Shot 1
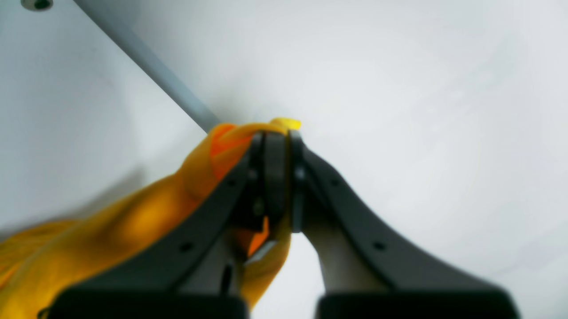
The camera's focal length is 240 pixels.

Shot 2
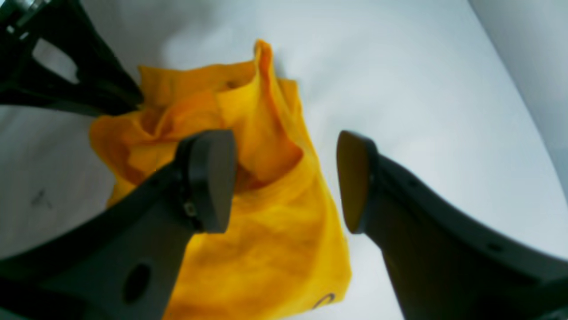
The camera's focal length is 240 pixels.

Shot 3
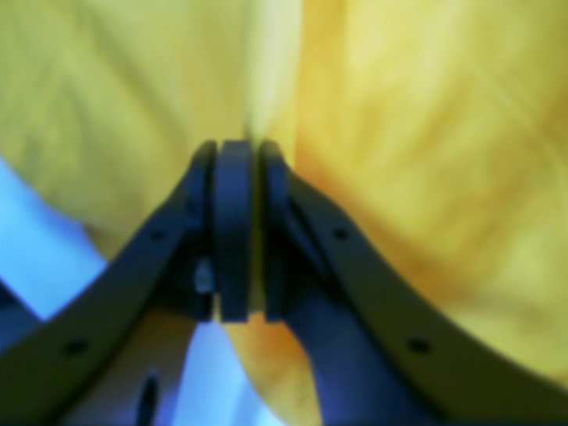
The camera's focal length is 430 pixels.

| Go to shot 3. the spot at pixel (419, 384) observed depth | 54 mm |
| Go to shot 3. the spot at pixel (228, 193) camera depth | 92 mm |
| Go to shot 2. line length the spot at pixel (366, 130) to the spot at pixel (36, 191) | 343 mm |
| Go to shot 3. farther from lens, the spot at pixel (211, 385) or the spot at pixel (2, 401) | the spot at pixel (211, 385) |
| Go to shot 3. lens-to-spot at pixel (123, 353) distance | 59 mm |
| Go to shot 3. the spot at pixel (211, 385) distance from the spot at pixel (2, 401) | 165 mm |
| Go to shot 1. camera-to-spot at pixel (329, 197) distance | 78 mm |
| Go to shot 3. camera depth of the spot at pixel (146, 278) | 71 mm |
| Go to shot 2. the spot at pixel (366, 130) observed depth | 323 mm |
